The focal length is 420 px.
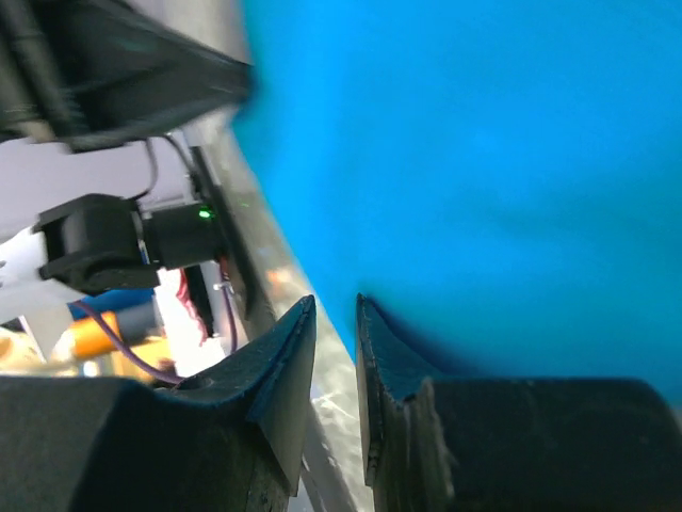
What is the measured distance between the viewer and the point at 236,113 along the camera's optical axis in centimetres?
25.2

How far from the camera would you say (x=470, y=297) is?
0.108 meters

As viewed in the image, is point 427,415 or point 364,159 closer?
point 427,415

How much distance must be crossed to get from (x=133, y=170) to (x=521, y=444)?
76.7cm

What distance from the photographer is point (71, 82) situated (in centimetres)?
19.2

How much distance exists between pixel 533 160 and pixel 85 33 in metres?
0.209

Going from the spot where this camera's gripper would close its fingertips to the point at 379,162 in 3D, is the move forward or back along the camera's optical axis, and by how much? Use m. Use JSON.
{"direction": "back", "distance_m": 0.019}

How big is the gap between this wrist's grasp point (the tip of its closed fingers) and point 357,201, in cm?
3.8

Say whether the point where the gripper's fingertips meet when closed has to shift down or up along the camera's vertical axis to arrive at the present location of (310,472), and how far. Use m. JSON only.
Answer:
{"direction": "down", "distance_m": 0.164}

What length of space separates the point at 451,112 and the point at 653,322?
5.9cm

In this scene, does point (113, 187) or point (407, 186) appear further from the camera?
point (113, 187)

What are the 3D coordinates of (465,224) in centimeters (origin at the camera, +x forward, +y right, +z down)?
(10.3, 2.8, -0.7)

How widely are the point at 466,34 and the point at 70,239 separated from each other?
0.381 meters

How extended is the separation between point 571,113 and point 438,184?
40mm

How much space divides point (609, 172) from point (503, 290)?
37mm

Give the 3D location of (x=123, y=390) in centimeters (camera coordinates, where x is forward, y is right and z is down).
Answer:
(3.8, -2.1, 1.2)

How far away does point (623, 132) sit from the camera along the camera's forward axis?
0.211 ft

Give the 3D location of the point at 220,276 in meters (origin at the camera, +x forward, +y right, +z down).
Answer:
(0.515, -0.160, 0.028)

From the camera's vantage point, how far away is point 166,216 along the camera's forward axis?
40.5 centimetres

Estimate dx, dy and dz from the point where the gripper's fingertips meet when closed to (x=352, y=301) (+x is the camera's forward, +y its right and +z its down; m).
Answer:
(0.023, 0.006, 0.001)

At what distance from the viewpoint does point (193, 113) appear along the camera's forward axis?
20.6 cm

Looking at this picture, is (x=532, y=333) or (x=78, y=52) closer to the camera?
(x=532, y=333)

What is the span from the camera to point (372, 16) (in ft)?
0.378

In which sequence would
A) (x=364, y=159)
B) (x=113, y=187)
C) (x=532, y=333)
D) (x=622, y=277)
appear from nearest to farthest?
1. (x=622, y=277)
2. (x=532, y=333)
3. (x=364, y=159)
4. (x=113, y=187)

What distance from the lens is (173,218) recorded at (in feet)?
1.326

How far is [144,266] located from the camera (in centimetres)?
38.4

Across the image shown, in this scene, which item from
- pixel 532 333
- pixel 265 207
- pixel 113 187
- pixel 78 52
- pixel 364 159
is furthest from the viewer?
pixel 113 187
